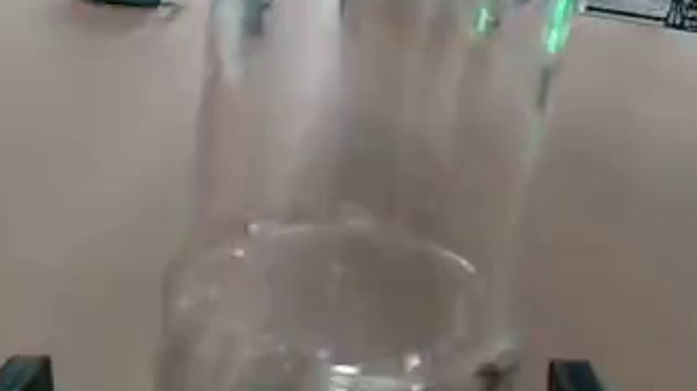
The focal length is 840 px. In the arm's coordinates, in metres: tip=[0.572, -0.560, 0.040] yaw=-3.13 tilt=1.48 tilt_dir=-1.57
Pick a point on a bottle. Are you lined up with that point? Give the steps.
Bottle: pixel (342, 193)
Going straight down, the gripper lands at: (306, 370)
Gap right in the picture ≈ 0.003 m
Gap up in the picture ≈ 0.012 m
Picture right, in the arm's axes = (cos(yaw), sin(yaw)) = (cos(-3.13), sin(-3.13)) = (-1.000, -0.012)
Picture up, in the arm's axes = (-sin(yaw), cos(yaw)) = (0.012, -1.000)
Move = gap right * picture right + gap up * picture up = 0.003 * (-1.000, -0.012) + 0.012 * (0.012, -1.000) = (-0.003, -0.012) m
New position = tip + move = (0.572, -0.560) + (-0.003, -0.012) = (0.569, -0.572) m
Length of the move = sqrt((-0.003)^2 + (-0.012)^2) = 0.012 m
Lined up (within 0.02 m)? 0.012 < 0.02, so yes
